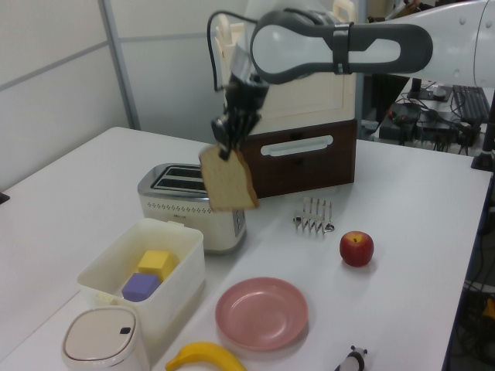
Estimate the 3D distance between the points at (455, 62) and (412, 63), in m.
0.053
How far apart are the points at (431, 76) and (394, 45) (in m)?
0.068
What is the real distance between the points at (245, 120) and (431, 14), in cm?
39.8
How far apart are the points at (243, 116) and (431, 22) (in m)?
0.391
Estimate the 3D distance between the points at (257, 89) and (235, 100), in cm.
4.5
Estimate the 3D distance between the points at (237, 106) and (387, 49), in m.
0.321
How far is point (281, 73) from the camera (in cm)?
68.3
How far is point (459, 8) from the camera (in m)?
0.599
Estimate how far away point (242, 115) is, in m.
0.892
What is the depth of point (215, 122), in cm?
86.8
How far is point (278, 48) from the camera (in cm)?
66.4
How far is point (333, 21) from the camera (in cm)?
75.4
